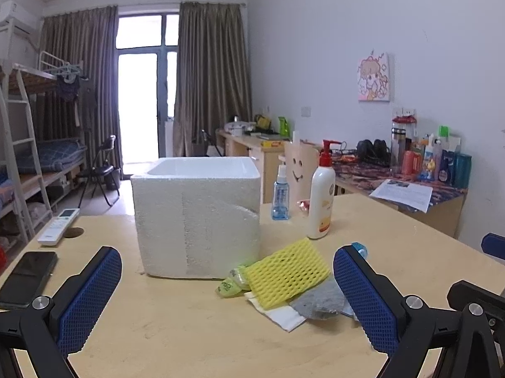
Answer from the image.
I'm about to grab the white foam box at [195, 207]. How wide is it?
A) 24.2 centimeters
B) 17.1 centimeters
B

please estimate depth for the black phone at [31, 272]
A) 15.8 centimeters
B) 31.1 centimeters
B

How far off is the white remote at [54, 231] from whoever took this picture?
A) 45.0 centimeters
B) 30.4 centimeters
A

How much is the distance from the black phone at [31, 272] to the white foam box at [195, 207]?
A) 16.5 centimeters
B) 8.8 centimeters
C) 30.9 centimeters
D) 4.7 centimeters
C

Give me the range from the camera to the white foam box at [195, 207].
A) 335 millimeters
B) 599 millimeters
A

